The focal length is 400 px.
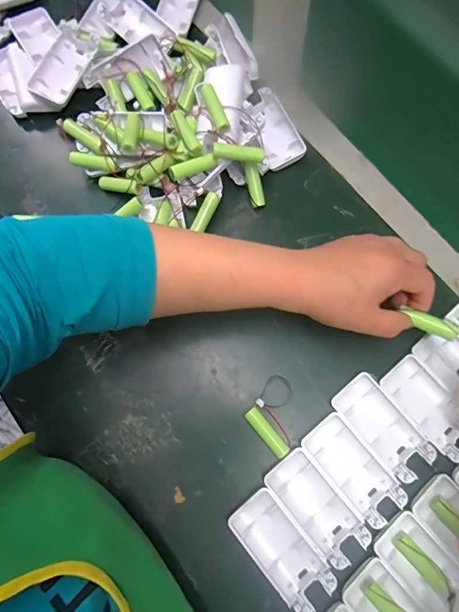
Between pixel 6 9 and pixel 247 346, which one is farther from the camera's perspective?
pixel 6 9

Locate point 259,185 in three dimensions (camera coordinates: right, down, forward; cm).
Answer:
(3.1, -12.5, 41.3)

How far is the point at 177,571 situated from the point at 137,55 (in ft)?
1.667

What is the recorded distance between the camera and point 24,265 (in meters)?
0.259

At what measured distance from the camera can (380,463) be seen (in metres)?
0.356

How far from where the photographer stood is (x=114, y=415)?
38.0cm

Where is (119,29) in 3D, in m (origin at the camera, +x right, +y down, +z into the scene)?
(-0.127, -0.319, 0.460)

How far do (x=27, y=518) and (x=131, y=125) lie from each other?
357mm

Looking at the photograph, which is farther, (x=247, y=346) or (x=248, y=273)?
(x=247, y=346)

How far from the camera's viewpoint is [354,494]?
1.179 feet

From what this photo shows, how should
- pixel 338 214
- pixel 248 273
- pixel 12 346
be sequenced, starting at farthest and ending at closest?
1. pixel 338 214
2. pixel 248 273
3. pixel 12 346

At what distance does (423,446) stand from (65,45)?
542 mm

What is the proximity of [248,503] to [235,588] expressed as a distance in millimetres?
69

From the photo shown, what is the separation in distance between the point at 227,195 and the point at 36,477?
0.305 metres

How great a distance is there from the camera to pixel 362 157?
441 mm

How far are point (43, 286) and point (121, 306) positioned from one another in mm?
52

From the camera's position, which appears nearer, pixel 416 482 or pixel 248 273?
pixel 248 273

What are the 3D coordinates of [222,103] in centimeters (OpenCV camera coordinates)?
(-0.7, -19.4, 38.3)

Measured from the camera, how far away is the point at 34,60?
0.435m

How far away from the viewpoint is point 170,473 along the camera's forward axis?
365mm

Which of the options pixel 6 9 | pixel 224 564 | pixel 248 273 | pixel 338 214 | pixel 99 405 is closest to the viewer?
pixel 248 273

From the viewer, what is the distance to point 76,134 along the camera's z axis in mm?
418

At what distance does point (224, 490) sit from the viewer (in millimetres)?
360
